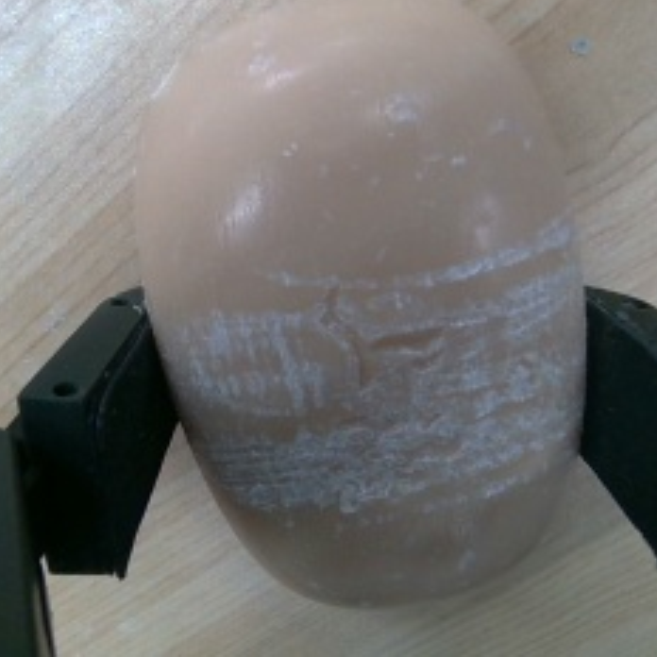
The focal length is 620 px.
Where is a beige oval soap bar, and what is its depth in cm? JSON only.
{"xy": [361, 276], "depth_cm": 6.5}
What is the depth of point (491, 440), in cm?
7.2
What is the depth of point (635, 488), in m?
0.07
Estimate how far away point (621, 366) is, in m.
0.08
